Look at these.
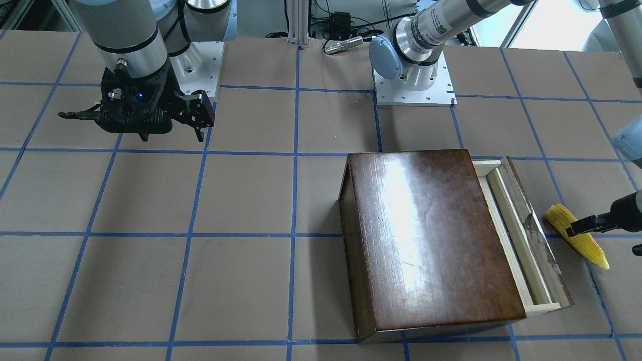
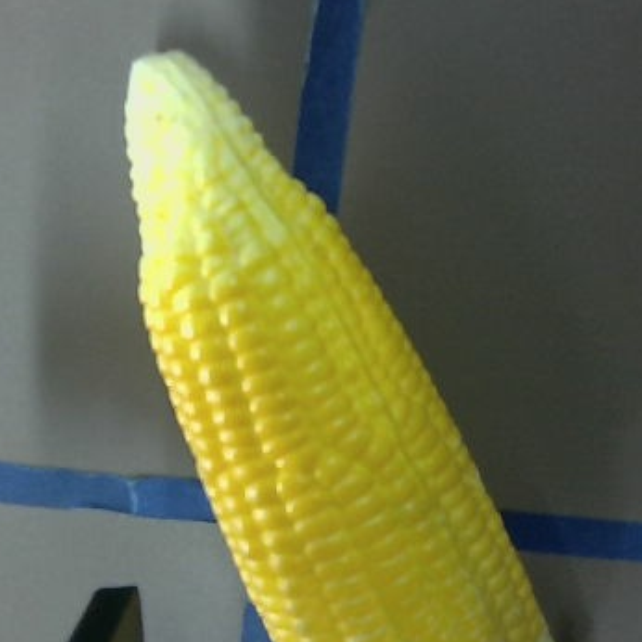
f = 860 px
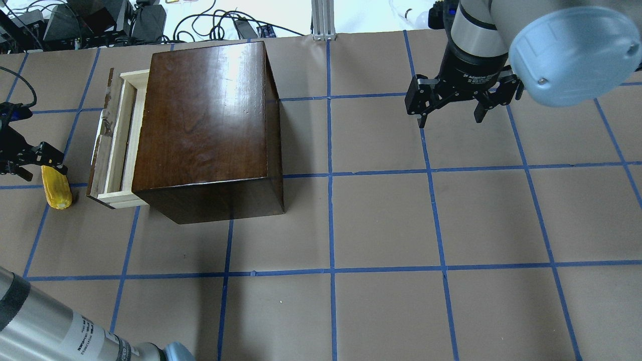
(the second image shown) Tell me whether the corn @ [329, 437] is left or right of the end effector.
Left.
